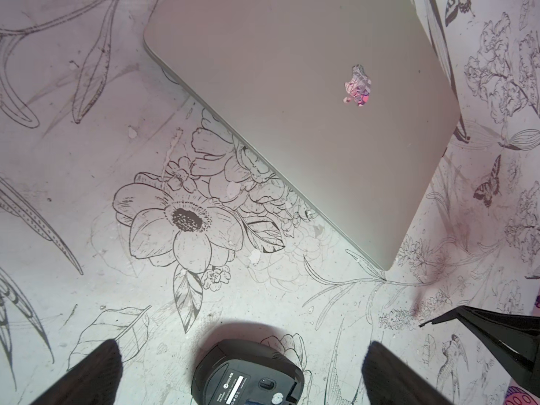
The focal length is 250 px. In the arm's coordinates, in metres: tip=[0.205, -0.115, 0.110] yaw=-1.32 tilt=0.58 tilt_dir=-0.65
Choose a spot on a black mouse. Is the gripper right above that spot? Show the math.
Black mouse: pixel (248, 383)
Where the gripper would land: (180, 271)
Gap right in the image ≈ 0.043 m
Gap up in the image ≈ -0.082 m
Image right, in the arm's axes = (cos(yaw), sin(yaw)) = (cos(-1.32), sin(-1.32)) = (0.248, -0.969)
Image up, in the arm's axes = (-sin(yaw), cos(yaw)) = (0.969, 0.248)
Move = gap right × image right + gap up × image up = 0.043 × (0.248, -0.969) + (-0.082) × (0.969, 0.248) = (-0.069, -0.062) m
New position = tip + move = (0.205, -0.115) + (-0.069, -0.062) = (0.136, -0.177) m
Distance to move = √((-0.069)² + (-0.062)²) = 0.093 m
Lined up (within 0.02 m)? 0.093 ≥ 0.02, so no
